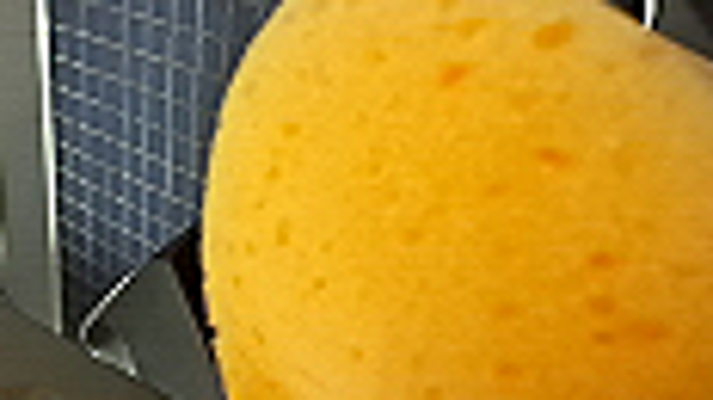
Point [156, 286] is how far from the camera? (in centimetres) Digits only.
46.3
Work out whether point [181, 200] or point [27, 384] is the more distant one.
point [181, 200]
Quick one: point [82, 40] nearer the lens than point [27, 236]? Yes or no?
Yes.
